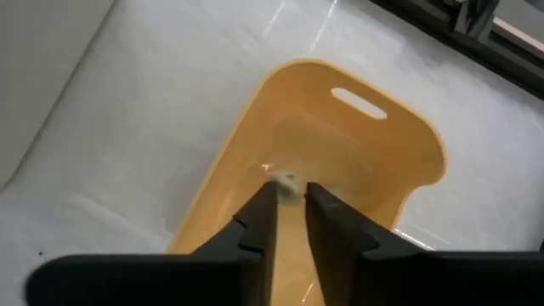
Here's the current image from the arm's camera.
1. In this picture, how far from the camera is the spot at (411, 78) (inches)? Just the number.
8
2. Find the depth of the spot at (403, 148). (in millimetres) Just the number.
152
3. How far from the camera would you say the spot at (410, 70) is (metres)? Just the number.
0.20
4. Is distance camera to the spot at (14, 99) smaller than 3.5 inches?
no
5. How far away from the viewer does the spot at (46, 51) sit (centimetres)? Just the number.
17
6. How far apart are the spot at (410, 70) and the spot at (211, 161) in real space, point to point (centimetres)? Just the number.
16
